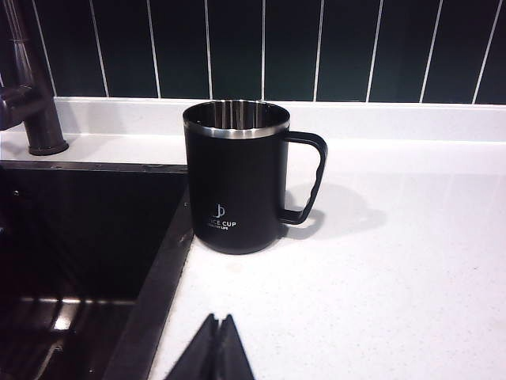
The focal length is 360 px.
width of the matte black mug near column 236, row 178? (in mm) 106 mm
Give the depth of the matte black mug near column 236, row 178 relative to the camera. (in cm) 26.2 cm
